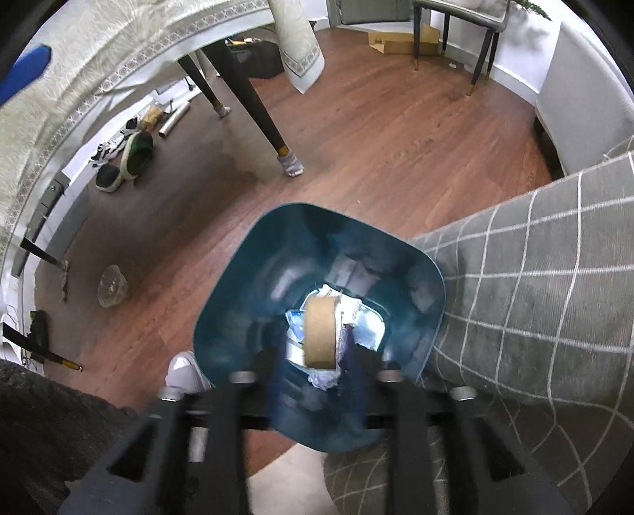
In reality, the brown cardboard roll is 15 mm wide.
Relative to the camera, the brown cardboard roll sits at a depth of 109 mm.
